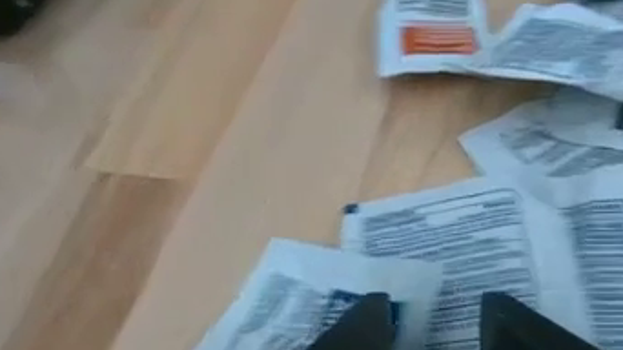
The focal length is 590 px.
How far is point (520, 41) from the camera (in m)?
0.16
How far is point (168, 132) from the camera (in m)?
0.17
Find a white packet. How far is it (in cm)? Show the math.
Position in the image: (430, 17)
Endpoints: (378, 20), (485, 11)
Apparent size = √((485 - 378)² + (20 - 11)²) = 107 px
Real size ≈ 3.3 cm
Distance = focal length · real size / apparent size = 590 · 3.3 / 107 = 18.2 cm
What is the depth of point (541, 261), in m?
0.12
